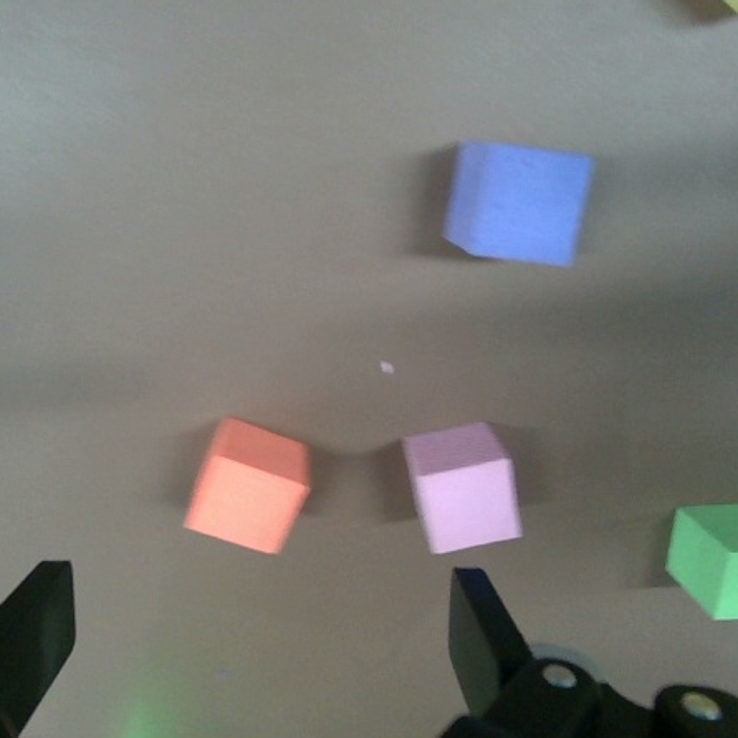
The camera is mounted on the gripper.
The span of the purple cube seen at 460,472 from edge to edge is 0.07 m.
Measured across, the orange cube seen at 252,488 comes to 0.07 m.
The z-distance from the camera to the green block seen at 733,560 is 0.44 m.
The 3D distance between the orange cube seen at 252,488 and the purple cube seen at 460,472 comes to 0.14 m.
